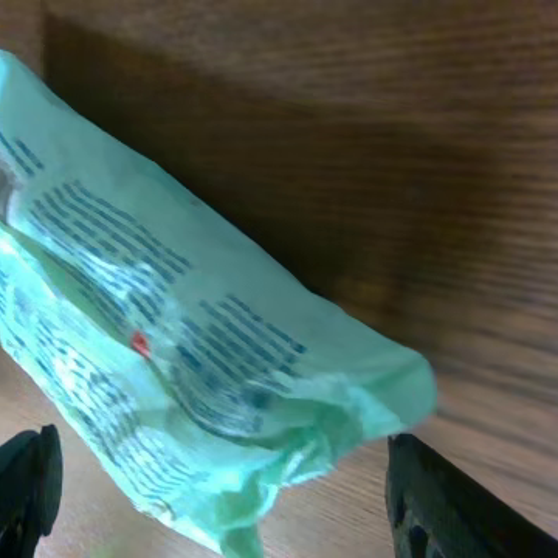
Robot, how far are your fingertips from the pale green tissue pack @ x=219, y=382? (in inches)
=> 0.7 inches
